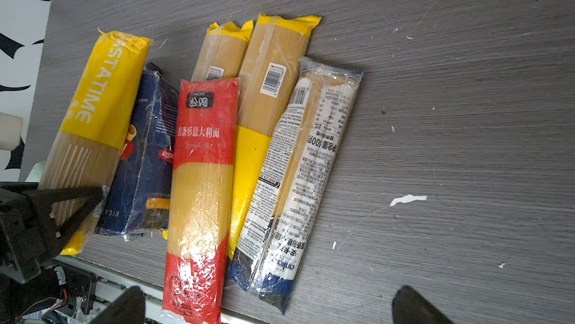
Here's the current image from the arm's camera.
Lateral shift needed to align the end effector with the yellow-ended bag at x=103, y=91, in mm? 198 millimetres to the left
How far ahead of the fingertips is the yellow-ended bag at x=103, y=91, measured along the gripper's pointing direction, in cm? about 24.4 centimetres
